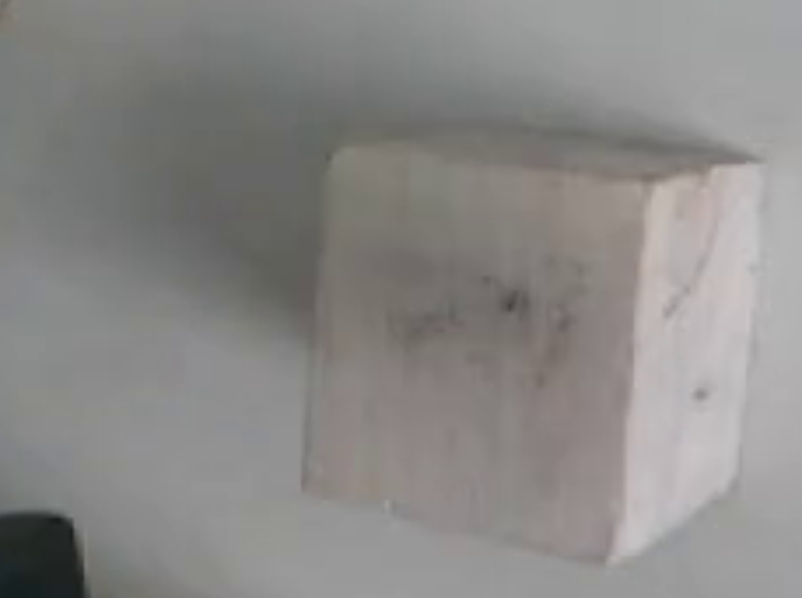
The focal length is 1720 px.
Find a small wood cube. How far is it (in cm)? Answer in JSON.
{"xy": [534, 344], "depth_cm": 18.0}
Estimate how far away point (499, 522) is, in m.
0.18
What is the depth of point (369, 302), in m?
0.19
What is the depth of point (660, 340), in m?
0.18
